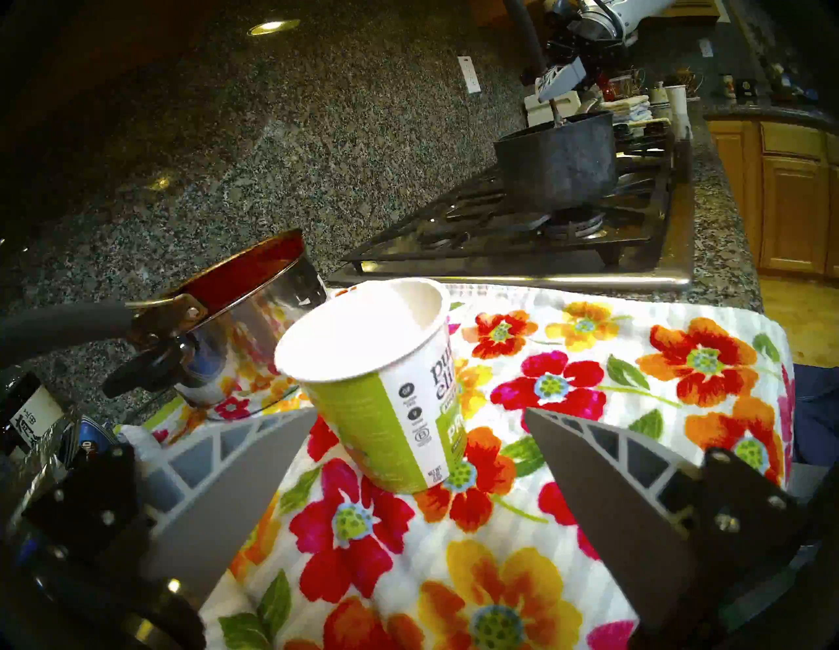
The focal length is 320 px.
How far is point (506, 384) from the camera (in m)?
0.213
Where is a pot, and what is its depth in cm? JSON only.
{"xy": [205, 339], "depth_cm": 23.8}
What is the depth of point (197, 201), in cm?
44.3
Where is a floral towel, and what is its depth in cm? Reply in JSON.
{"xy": [482, 560], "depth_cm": 12.8}
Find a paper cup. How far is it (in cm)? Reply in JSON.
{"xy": [365, 337], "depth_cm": 18.9}
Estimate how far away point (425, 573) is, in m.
0.130
